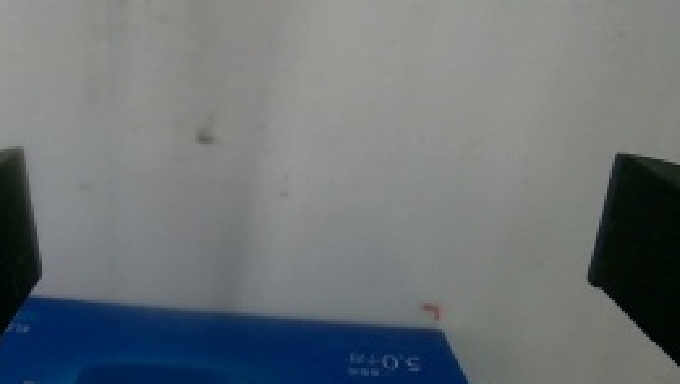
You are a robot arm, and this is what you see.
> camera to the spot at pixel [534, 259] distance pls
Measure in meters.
That's 0.280 meters.
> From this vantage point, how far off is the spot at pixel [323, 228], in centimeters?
I'd estimate 25.9 centimeters.
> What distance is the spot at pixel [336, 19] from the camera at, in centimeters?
About 22.6 centimeters.
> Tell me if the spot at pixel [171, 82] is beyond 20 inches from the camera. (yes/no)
no
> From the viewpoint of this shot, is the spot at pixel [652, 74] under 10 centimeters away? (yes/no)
no
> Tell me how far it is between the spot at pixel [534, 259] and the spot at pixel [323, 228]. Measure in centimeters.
Estimated: 10.0 centimeters.
